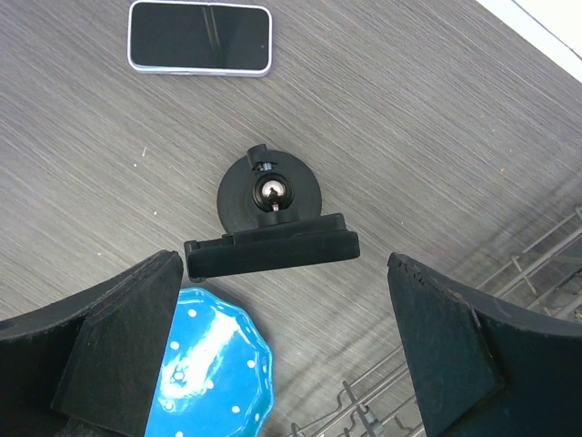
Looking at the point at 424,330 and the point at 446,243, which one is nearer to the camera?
the point at 424,330

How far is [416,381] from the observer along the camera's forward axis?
11.9 centimetres

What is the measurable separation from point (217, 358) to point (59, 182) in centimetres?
25.1

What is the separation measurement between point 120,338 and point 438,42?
0.449 m

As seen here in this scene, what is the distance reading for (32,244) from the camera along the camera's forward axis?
37.3cm

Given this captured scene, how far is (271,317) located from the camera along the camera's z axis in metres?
0.390

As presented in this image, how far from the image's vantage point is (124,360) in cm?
9.8

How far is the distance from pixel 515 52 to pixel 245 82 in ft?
1.046

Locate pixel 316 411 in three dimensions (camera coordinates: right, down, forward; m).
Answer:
(0.028, 0.210, 0.392)

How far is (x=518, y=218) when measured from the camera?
1.354 ft

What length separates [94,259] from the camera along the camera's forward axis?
14.85 inches

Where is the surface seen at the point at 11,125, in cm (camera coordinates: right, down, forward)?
(-29.7, -10.1, 37.4)

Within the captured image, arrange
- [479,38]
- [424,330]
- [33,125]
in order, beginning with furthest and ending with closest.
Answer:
[479,38]
[33,125]
[424,330]

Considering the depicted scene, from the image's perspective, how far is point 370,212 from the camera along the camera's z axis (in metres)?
0.400

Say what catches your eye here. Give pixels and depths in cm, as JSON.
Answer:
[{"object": "phone stand", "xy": [271, 197], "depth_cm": 21.8}, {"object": "blue plate", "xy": [214, 363], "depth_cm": 37.5}, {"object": "table", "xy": [436, 137], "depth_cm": 40.8}]

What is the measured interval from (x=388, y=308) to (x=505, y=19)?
36.7cm

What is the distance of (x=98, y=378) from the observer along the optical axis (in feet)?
0.279

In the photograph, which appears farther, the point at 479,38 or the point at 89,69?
the point at 479,38
